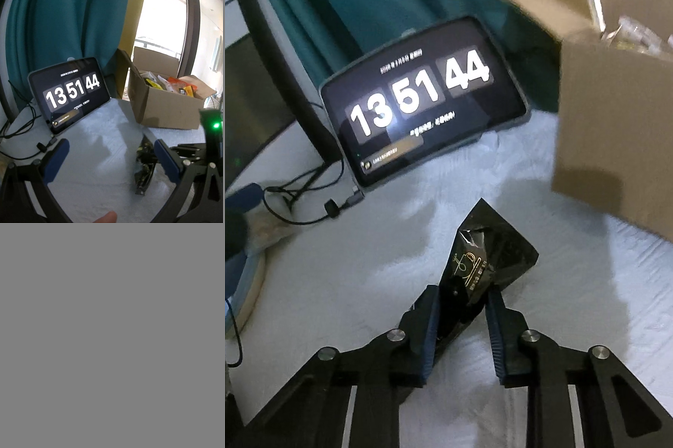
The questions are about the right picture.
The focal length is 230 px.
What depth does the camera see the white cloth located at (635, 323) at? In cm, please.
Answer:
9.9 cm
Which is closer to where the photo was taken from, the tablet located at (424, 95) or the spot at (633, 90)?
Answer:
The spot at (633, 90)
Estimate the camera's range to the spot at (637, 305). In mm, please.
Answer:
105 mm
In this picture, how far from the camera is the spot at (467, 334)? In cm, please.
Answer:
13.8 cm
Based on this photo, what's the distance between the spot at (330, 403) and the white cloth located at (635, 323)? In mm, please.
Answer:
157 mm
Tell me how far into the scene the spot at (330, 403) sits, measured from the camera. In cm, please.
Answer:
4.5 cm
